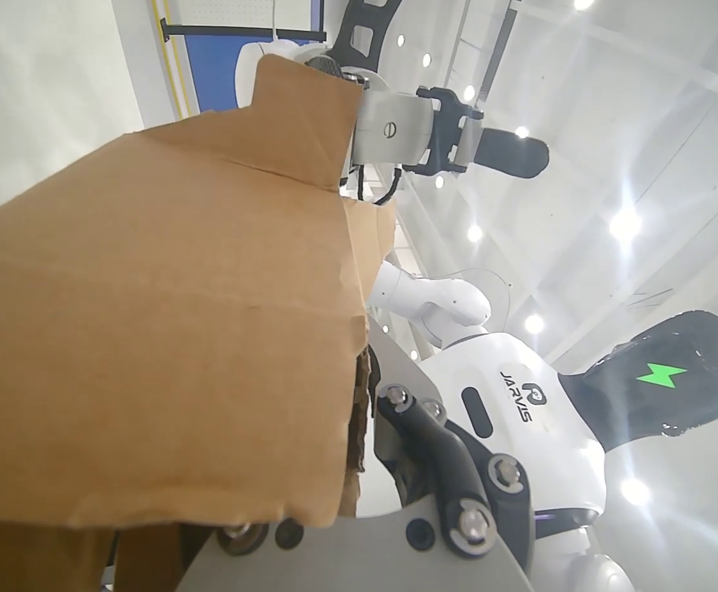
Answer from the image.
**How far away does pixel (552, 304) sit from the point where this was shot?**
~4.356 m

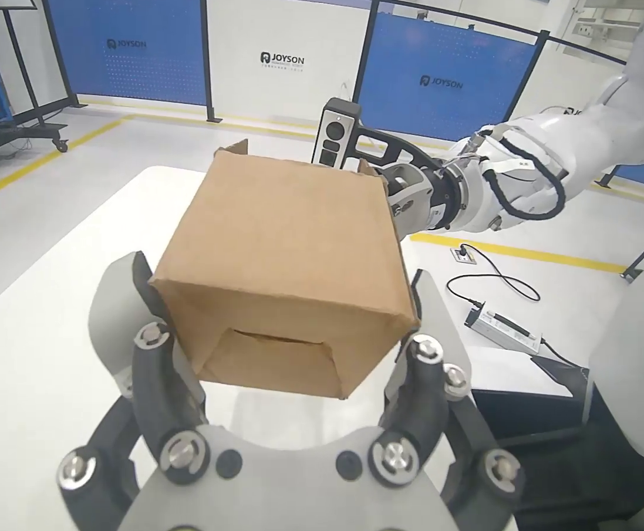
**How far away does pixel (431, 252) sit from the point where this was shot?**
~1.690 m

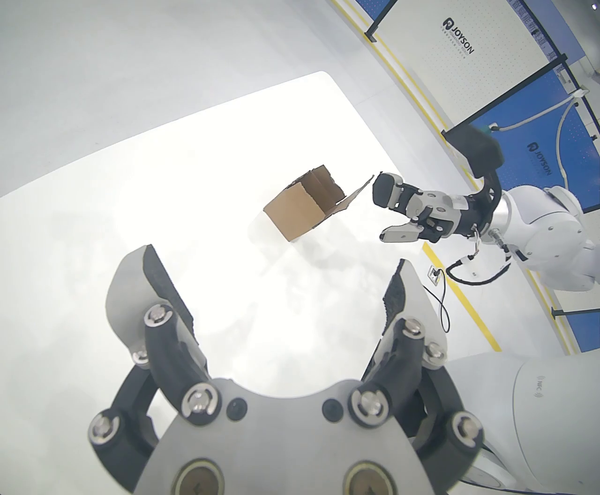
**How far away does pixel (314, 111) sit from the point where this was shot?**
~0.581 m

